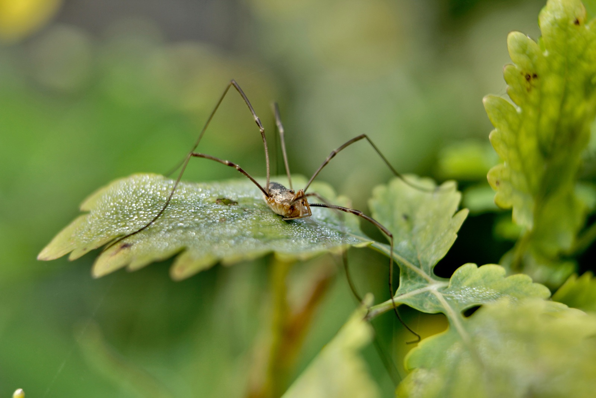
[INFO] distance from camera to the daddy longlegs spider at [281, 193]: 3.0 in.
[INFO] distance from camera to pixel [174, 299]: 3.7 in.
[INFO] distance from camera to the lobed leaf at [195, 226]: 2.1 in.
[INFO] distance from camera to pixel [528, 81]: 2.1 in.
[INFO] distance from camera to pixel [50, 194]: 4.3 in.
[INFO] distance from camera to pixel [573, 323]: 1.6 in.
